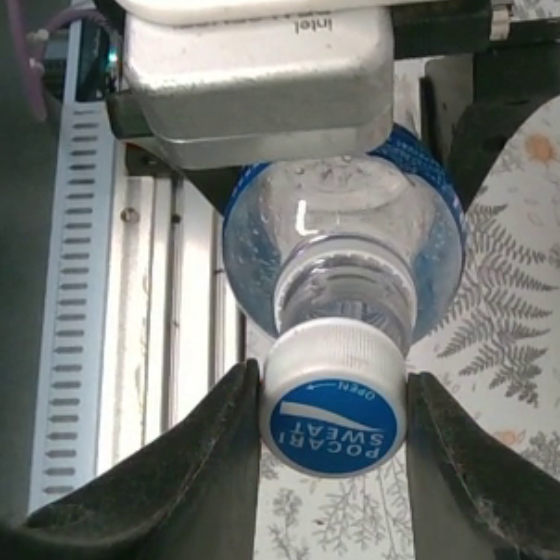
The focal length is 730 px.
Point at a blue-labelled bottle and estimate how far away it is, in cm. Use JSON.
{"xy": [343, 249], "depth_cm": 16.2}
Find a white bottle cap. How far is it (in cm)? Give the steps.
Pixel: (334, 373)
Endpoints: (332, 318), (332, 477)
Size in pixels = 477 - 318 = 159 px
Real size ≈ 3.0 cm
Depth = focal length · real size / size in pixels = 730 · 3.0 / 159 = 13.8 cm
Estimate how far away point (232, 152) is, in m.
0.128
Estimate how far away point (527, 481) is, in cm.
9.1
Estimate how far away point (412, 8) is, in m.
0.114
